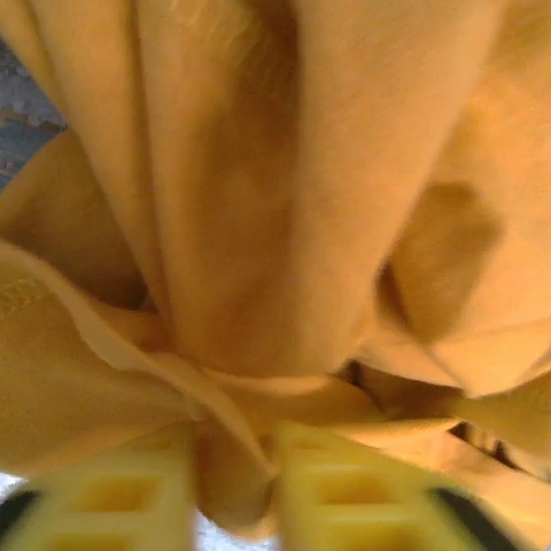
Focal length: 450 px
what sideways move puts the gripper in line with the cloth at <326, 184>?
0.5 inches right
